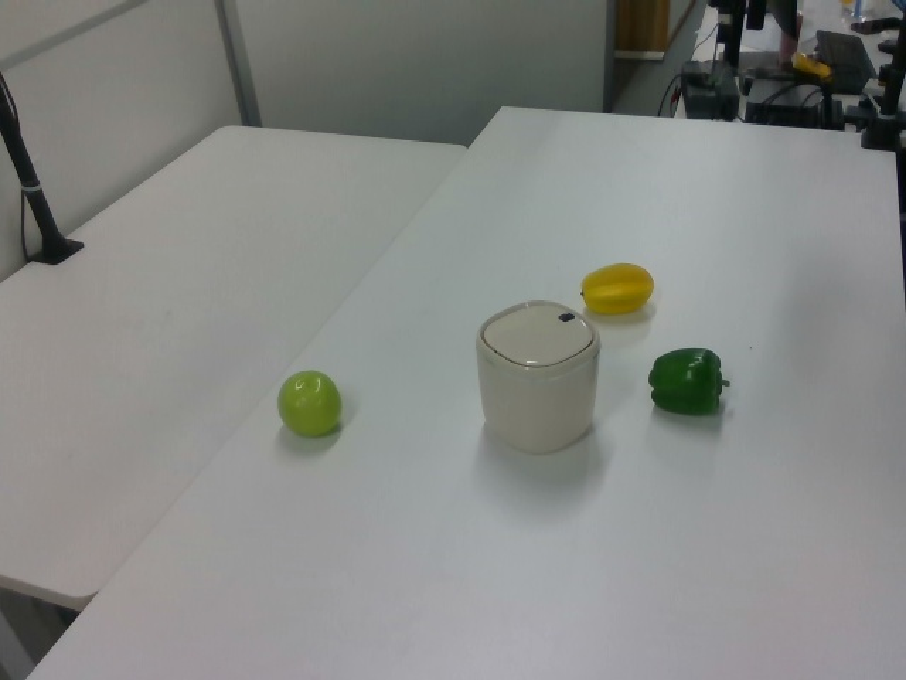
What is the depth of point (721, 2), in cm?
103.3
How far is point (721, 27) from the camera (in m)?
1.06
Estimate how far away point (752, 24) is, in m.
1.13
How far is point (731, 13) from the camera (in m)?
1.05
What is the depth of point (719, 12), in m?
1.05
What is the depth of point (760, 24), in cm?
112.7
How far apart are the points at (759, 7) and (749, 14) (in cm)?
1.5
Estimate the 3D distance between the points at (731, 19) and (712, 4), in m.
0.03
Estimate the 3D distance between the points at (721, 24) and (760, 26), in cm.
10.2
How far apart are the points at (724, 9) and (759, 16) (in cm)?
11.8
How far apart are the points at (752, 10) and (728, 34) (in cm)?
9.6
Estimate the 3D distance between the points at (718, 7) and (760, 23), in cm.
12.2
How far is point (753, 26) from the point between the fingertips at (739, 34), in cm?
4.3
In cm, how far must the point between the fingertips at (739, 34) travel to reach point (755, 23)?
4.4
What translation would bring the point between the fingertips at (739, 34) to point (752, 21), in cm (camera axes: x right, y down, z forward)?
2.5, -2.6, 2.5
